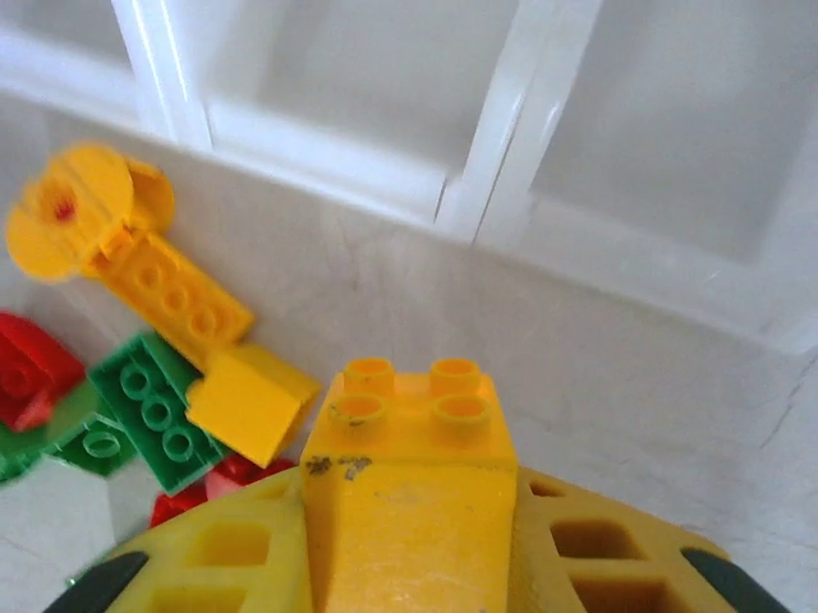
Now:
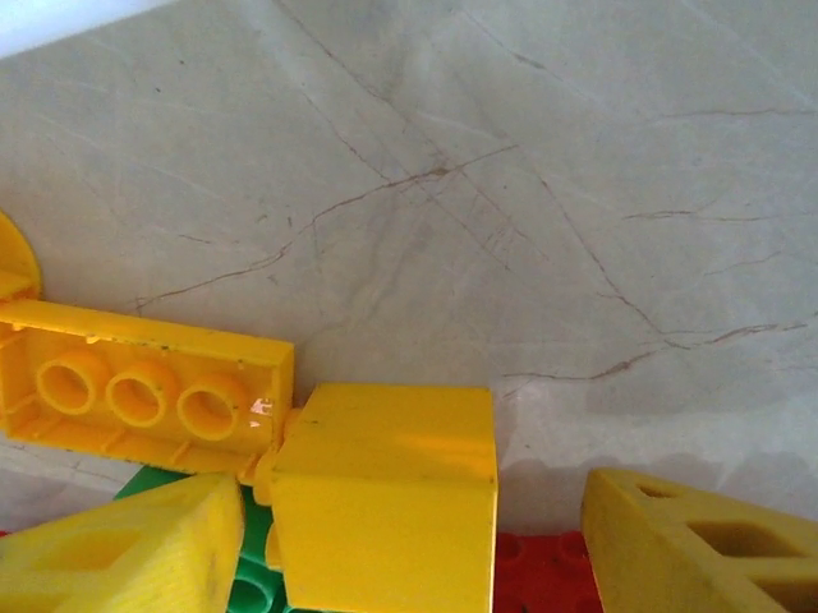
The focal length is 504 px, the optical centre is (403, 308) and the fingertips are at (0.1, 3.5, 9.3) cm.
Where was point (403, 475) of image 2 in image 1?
[269, 379]
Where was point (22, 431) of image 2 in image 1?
[111, 284]
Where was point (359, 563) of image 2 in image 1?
[228, 408]
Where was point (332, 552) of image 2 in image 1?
[221, 397]
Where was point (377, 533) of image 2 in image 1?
[244, 397]
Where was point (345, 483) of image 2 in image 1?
[245, 371]
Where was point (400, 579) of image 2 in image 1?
[240, 423]
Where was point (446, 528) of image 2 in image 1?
[272, 408]
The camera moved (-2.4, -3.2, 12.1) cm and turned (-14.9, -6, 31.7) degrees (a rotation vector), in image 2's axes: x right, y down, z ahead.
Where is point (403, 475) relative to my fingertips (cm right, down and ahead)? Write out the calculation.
Same point in image 1: (269, 379)
Lens distortion: small
Corrected for the turn = (269, 379) rotated by (14.9, 6, -31.7) degrees = (344, 297)
Shift in y = 297 - 475 = -178 px
Pixels from centre = 297 - 308 = -11 px
Depth = (focal length * move down - pixels from centre * move ahead) / shift = (504 * (-3.2) - (-11) * 12.1) / (-178) = (-1612.8 - (-133.1)) / (-178) = -1479.7 / (-178) = 8.3 cm
Right of the camera = (x - centre x) * depth / focal length = (403 - 403) * 8.3 / 504 = 0.0 cm
Down from the camera = (y - centre y) * depth / focal length = (475 - 308) * 8.3 / 504 = 2.8 cm
Offset = (right, down, depth) - fingertips = (0.0, 2.8, 8.3) - (0.1, 3.5, 9.3) = (-0.1, -0.7, -1.0) cm
Between the fingers? maybe
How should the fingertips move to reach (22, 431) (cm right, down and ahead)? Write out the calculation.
Same point in image 1: (111, 284)
Lens distortion: small
Corrected for the turn = (111, 284) rotated by (14.9, 6, -31.7) degrees = (169, 299)
Shift in x = 169 - 22 = 147 px
Pixels from centre = 169 - 403 = -234 px
Depth = (focal length * move right - pixels from centre * move ahead) / shift = (504 * (-2.4) - (-234) * 12.1) / 147 = (-1209.6 - (-2831.4)) / 147 = 1621.8 / 147 = 11.0 cm
Right of the camera = (x - centre x) * depth / focal length = (22 - 403) * 11.0 / 504 = -8.3 cm
Down from the camera = (y - centre y) * depth / focal length = (431 - 308) * 11.0 / 504 = 2.7 cm
Offset = (right, down, depth) - fingertips = (-8.3, 2.7, 11.0) - (0.1, 3.5, 9.3) = (-8.4, -0.8, 1.7) cm
Between the fingers? no
